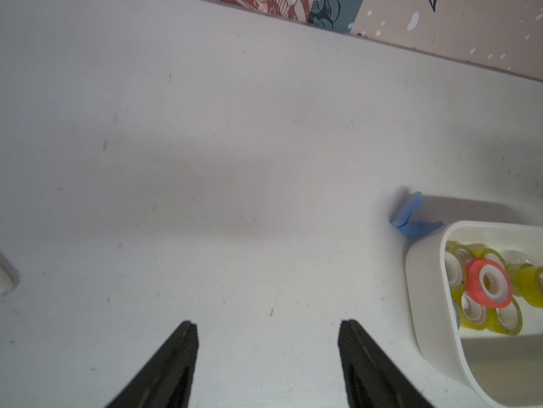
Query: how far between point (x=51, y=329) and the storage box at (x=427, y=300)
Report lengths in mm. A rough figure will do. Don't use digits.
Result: Three hundred sixty-five millimetres
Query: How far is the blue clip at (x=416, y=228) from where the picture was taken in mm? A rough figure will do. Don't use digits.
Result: Two hundred ninety-one millimetres
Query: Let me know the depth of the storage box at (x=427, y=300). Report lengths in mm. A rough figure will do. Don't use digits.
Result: Two hundred forty-seven millimetres
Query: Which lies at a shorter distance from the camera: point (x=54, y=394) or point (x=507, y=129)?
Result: Point (x=54, y=394)
